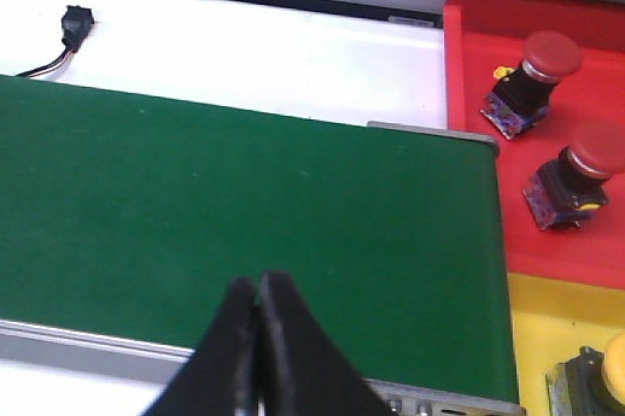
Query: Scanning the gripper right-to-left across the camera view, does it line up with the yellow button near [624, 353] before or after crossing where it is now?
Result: Before
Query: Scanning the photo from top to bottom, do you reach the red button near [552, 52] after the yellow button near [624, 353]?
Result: No
